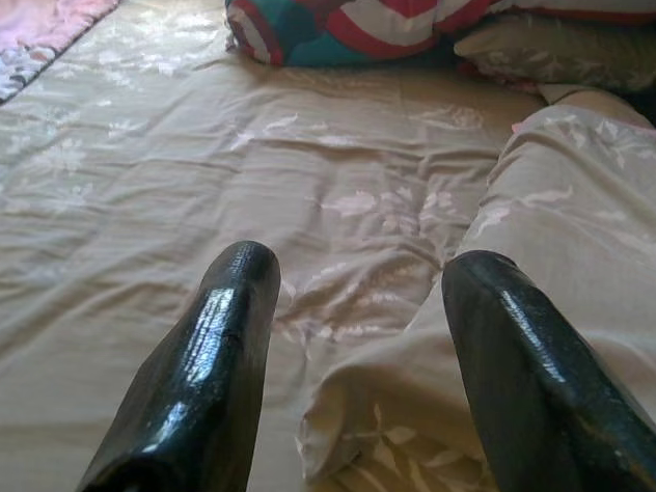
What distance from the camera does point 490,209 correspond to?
0.491 meters

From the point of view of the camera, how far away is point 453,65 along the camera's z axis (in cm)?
90.0

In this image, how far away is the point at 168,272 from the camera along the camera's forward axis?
1.554 ft

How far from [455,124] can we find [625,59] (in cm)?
37.1

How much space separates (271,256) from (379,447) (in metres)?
0.296

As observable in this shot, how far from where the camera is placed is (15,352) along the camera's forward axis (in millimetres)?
391

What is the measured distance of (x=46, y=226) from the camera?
1.669ft

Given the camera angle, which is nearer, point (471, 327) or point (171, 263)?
point (471, 327)

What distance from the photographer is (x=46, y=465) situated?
32.9 centimetres

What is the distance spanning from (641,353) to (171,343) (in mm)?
353

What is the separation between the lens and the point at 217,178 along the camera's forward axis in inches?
23.94

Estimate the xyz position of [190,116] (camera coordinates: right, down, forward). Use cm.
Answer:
(-23.4, -22.0, 71.6)

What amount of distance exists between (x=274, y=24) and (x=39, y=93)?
1.411 feet

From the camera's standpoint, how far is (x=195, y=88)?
784mm

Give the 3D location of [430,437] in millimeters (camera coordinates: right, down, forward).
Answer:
(78, 147, 319)

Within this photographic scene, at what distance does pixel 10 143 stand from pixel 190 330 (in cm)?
72.8

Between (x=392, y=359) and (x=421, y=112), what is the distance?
59.5cm

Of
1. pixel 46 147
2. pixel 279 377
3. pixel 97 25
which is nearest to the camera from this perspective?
pixel 279 377

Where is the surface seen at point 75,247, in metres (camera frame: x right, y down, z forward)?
(-0.294, 0.002, 0.489)

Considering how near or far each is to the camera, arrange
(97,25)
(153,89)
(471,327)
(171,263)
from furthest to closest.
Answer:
(97,25) > (153,89) > (171,263) > (471,327)

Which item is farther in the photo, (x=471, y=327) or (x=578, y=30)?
(x=578, y=30)

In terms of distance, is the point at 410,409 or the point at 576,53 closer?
the point at 410,409

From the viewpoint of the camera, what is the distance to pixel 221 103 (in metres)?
0.754
